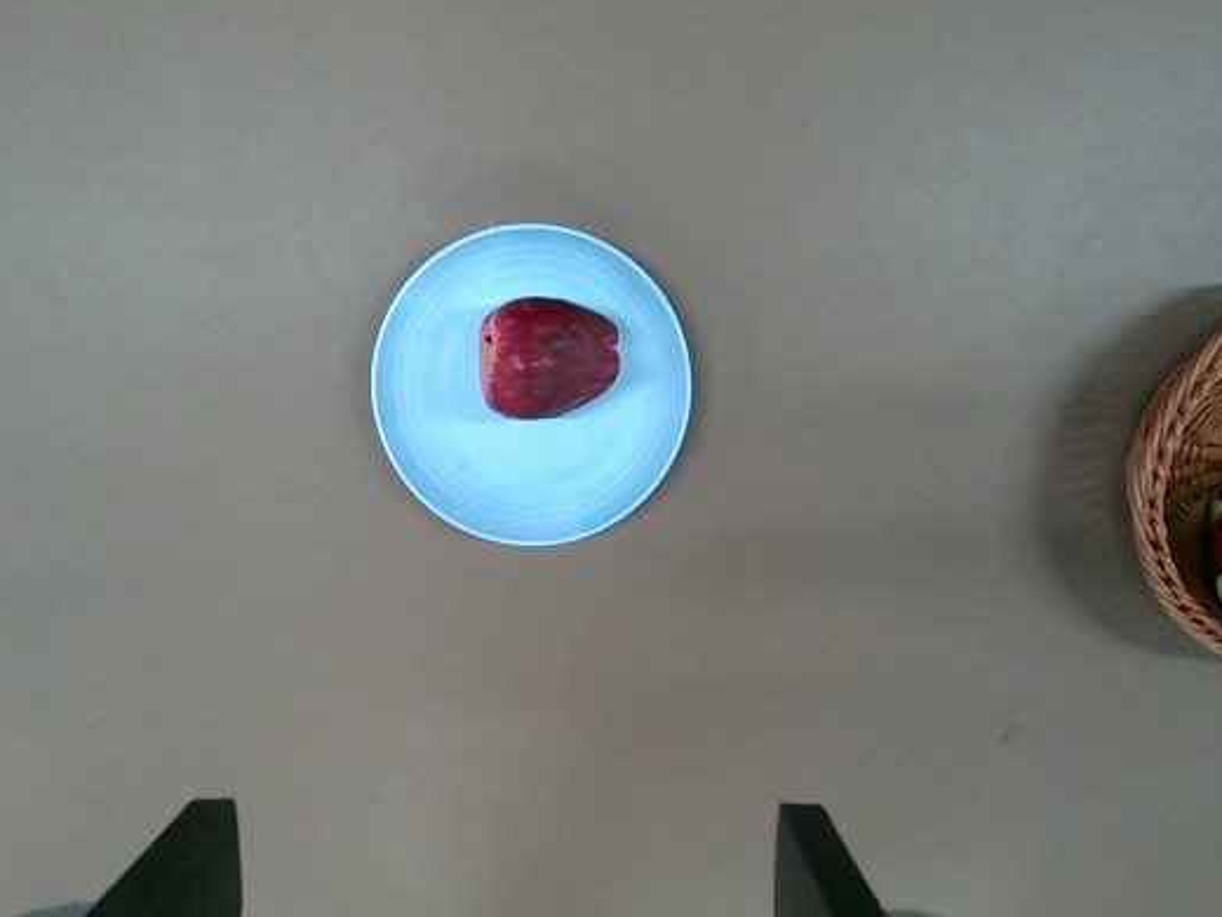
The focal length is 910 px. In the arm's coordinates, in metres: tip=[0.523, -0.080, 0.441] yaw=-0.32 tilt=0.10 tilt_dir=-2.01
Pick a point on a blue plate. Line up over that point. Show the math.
Blue plate: at (548, 480)
Where the gripper would land: (556, 483)
Offset right in the picture ~ -0.006 m
Offset up in the picture ~ 0.002 m
Picture right, in the arm's axes = (cos(yaw), sin(yaw)) = (cos(-0.32), sin(-0.32)) = (0.949, -0.315)
Picture up, in the arm's axes = (-sin(yaw), cos(yaw)) = (0.315, 0.949)
Move = offset right * picture right + offset up * picture up = -0.006 * (0.949, -0.315) + 0.002 * (0.315, 0.949) = (-0.005, 0.004) m
Target = tip + move = (0.523, -0.080) + (-0.005, 0.004) = (0.518, -0.076) m
Distance to move = sqrt((-0.005)**2 + 0.004**2) = 0.006 m
Already lined up (within 0.02 m)? 0.006 < 0.02, so yes
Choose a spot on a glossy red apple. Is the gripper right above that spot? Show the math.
Glossy red apple: at (548, 351)
Where the gripper would land: (556, 483)
Offset right in the picture ~ -0.001 m
Offset up in the picture ~ 0.086 m
Picture right, in the arm's axes = (cos(yaw), sin(yaw)) = (cos(-0.32), sin(-0.32)) = (0.949, -0.315)
Picture up, in the arm's axes = (-sin(yaw), cos(yaw)) = (0.315, 0.949)
Move = offset right * picture right + offset up * picture up = -0.001 * (0.949, -0.315) + 0.086 * (0.315, 0.949) = (0.026, 0.082) m
Target = tip + move = (0.523, -0.080) + (0.026, 0.082) = (0.549, 0.002) m
Distance to move = sqrt(0.026**2 + 0.082**2) = 0.086 m
Lined up (within 0.02 m)? 0.086 >= 0.02, so no
